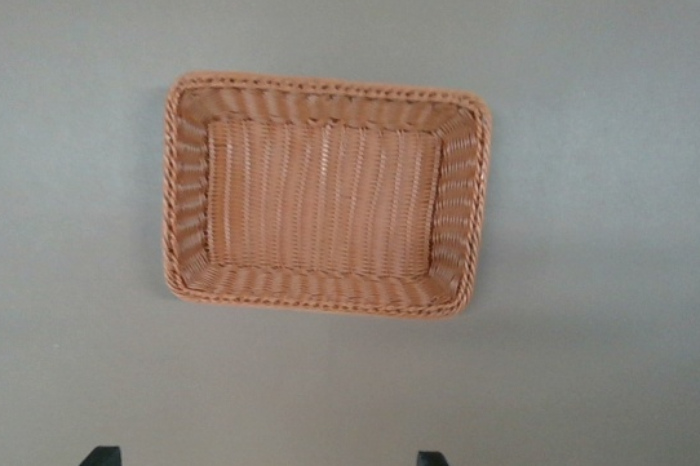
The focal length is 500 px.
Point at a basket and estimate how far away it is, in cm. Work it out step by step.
Location: (320, 194)
Edges: (166, 183), (481, 206)
Apparent span = √((481 − 166)² + (206 − 183)²) = 316 px
Real span ≈ 34.0 cm
Depth = focal length × real span / apparent span = 500 × 34.0 / 316 = 53.8 cm
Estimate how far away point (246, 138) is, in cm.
58.5
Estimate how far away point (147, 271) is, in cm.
61.7
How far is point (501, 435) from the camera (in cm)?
65.6
